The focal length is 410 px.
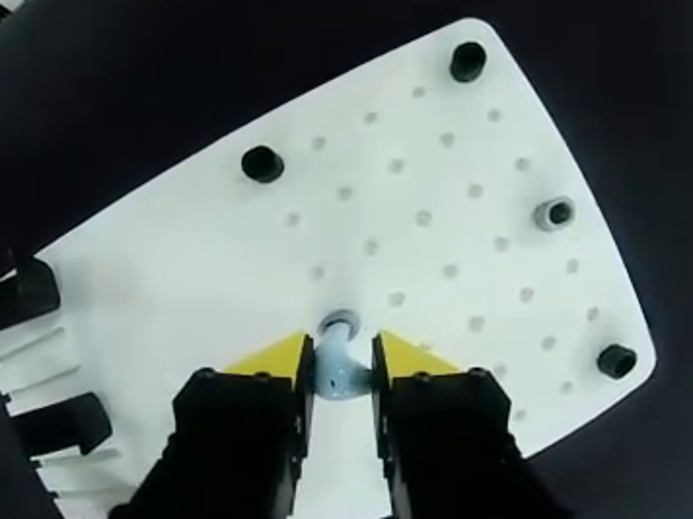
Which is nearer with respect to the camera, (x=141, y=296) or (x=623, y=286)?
(x=623, y=286)

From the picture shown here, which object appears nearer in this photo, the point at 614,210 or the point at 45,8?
the point at 614,210

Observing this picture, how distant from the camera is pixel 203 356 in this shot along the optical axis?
146 millimetres

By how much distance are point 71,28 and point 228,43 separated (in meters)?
0.11

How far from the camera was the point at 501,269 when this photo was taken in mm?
133

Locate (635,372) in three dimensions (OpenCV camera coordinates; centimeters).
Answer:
(10.9, 4.9, 12.7)

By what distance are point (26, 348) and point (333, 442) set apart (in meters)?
0.16

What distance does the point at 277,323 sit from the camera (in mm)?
142

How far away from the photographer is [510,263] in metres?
0.13

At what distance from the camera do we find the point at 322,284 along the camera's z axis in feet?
0.46

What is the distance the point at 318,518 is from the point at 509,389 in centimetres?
8.9

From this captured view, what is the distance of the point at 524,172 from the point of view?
132 mm

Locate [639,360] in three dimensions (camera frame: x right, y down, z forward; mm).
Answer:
(111, 44, 127)

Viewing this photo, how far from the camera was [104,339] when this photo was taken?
0.496 feet

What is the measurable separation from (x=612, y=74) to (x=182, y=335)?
7.91 inches

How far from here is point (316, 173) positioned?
141mm

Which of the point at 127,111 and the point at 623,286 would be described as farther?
the point at 127,111

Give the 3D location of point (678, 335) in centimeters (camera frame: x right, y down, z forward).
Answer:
(13.5, 3.9, 12.8)

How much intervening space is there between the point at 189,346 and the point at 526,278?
12.4 cm

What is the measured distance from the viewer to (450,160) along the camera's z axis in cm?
13.5

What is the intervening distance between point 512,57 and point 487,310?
0.10 metres
